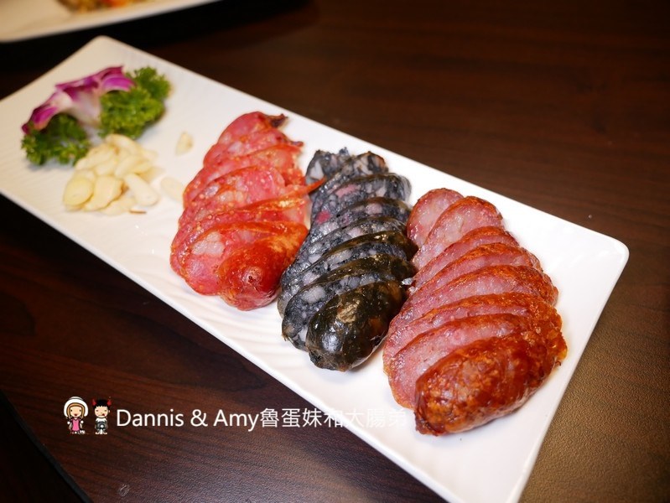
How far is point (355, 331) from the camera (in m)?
0.184
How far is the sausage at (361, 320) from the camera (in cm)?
19.3
